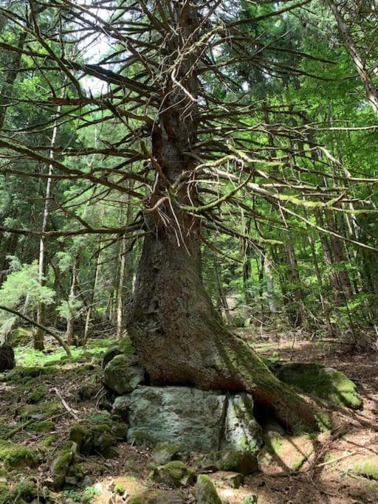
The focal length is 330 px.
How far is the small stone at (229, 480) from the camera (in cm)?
360.8
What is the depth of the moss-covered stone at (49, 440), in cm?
391.6
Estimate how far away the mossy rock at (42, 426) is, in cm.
433.2
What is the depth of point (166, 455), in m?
4.047
